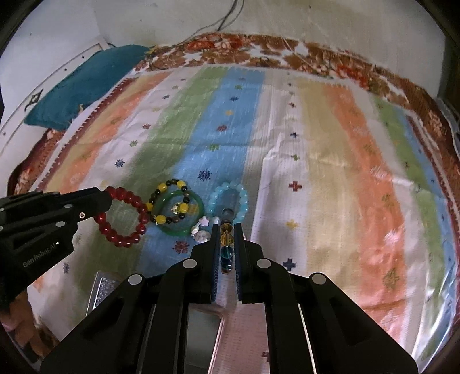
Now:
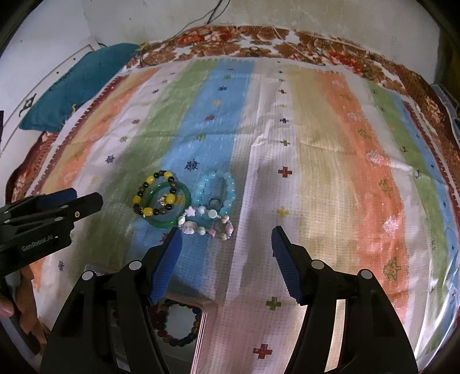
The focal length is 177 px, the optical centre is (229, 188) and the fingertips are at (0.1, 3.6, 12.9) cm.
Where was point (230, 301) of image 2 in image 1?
[240, 308]
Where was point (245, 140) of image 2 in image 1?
[257, 153]
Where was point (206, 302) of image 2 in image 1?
[220, 309]
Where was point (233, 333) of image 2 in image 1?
[243, 338]
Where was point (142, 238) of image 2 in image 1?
[154, 245]
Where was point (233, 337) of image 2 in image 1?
[243, 342]
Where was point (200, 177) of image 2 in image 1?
[213, 188]
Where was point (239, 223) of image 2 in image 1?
[251, 234]
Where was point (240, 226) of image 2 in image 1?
[252, 237]
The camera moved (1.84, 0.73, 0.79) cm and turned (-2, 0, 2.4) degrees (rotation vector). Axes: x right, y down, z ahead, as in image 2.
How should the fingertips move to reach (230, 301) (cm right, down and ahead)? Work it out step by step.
In image 1: (240, 308)
Lens distortion: too large to triangulate
Estimated depth: about 16.9 cm
Right of the camera: about 0.1 cm
Down from the camera: about 12.6 cm
Offset = (right, down, depth) - fingertips = (0.1, 12.6, 16.9) - (0.1, 3.6, 12.9) = (0.0, 9.0, 4.0) cm
Between the fingers? no
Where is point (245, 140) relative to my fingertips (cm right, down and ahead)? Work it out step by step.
In image 1: (257, 153)
Lens distortion: small
Without the rotation = (257, 153) rotated by (2, 0, -2.4) degrees = (256, 145)
Parallax in x = 256 - 245 = 11 px
Pixels from centre = 256 - 229 = 27 px
Depth = (focal length * move right - pixels from centre * move ahead) / parallax = (177 * 1.84 - 27 * 0.79) / 11 = (325.68 - 21.33) / 11 = 304.35 / 11 = 27.7 cm
Right of the camera: about 2.6 cm
Down from the camera: about -7.7 cm
Offset = (right, down, depth) - fingertips = (2.6, -7.7, 27.7) - (0.1, 3.6, 12.9) = (2.5, -11.3, 14.8) cm
Between the fingers? no
